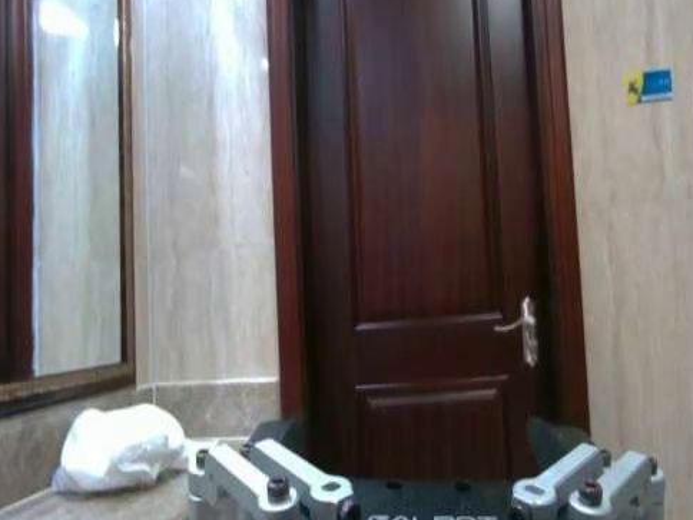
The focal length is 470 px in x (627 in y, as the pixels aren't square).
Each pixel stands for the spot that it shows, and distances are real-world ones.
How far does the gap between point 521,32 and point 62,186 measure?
4.629ft

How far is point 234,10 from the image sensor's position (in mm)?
1430

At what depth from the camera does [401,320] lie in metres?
1.370

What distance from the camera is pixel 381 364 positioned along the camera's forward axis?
4.502 feet

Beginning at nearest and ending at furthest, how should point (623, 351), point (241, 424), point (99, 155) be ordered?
point (623, 351) < point (241, 424) < point (99, 155)

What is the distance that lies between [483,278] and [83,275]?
1172 millimetres

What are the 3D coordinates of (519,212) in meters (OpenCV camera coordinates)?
(0.503, -0.104, 1.320)

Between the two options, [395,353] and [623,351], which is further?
[395,353]

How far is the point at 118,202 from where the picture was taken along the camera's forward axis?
4.263ft

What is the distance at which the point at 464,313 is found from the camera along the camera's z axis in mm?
1336

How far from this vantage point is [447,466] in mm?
1318

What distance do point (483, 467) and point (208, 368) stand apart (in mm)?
814

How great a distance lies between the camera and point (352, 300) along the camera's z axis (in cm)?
140.0

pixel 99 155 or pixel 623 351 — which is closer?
pixel 623 351

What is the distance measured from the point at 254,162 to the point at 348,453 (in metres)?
0.694

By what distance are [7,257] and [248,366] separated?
0.836 m

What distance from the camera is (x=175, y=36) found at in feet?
4.790

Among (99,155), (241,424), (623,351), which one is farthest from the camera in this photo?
(99,155)

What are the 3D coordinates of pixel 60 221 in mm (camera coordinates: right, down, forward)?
(-841, -85, 1473)

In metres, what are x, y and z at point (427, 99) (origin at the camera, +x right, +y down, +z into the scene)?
(0.246, -0.363, 1.398)

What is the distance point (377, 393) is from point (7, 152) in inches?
51.37

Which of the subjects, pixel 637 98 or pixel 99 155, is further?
pixel 99 155

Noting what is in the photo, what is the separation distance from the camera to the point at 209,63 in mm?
1434
